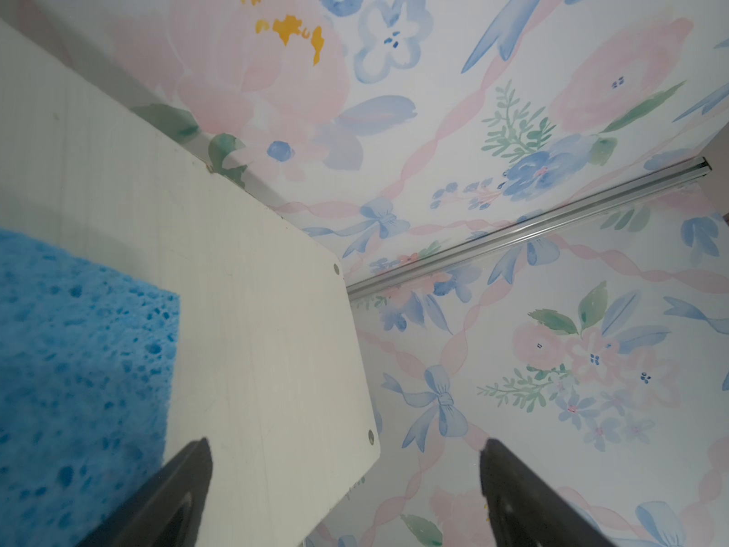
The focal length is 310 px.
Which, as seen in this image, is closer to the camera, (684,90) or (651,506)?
(684,90)

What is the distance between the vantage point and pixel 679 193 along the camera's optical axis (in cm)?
63.9

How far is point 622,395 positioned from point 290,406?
669 millimetres

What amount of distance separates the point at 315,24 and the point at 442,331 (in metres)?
0.61

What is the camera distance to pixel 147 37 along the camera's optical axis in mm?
216

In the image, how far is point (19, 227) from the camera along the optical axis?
0.08 m

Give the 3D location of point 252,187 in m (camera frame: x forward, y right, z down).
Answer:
(0.383, -0.144, -0.102)

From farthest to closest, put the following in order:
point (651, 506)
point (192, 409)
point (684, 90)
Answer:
point (651, 506) > point (684, 90) > point (192, 409)

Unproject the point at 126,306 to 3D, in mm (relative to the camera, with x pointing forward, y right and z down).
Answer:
(92, -75, 10)

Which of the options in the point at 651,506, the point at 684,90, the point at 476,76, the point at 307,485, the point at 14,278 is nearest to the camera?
the point at 14,278

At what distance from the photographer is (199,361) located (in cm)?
13.0

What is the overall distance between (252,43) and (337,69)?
76 millimetres

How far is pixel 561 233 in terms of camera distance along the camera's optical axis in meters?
0.69

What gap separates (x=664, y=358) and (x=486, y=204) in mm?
405

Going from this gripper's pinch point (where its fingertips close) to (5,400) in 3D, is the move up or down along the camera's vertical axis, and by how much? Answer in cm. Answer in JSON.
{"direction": "up", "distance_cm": 2.7}

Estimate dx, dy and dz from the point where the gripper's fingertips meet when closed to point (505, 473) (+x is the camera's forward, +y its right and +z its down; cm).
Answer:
(-1.3, 4.3, -0.5)

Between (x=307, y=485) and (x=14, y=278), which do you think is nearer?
(x=14, y=278)

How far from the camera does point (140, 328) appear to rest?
9.3cm

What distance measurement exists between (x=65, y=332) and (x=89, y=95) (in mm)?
99

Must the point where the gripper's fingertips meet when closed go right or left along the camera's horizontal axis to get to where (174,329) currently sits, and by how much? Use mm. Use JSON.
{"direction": "left", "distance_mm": 60}

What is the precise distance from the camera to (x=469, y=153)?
446 millimetres

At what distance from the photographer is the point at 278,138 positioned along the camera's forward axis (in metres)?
0.33

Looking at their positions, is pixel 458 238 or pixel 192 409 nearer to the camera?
pixel 192 409

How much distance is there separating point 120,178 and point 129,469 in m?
0.10

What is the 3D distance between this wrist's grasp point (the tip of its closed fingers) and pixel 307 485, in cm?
10.8

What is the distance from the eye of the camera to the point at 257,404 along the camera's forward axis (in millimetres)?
156

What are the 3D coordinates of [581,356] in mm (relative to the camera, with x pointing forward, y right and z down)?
(624, 421, 153)
